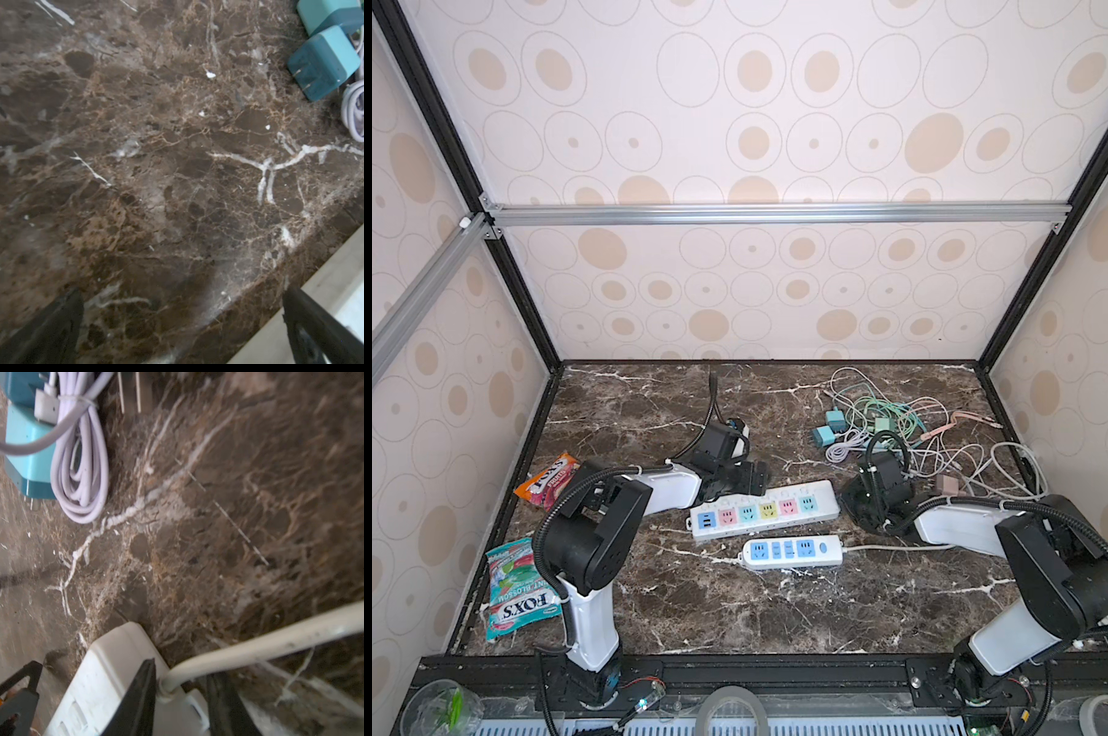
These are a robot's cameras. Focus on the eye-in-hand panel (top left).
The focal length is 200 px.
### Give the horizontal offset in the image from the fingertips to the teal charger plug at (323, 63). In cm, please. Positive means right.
+10.9

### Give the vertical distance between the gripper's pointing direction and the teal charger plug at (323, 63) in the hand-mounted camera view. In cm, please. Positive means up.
+9.4

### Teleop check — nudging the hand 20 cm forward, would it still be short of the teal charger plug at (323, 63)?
No

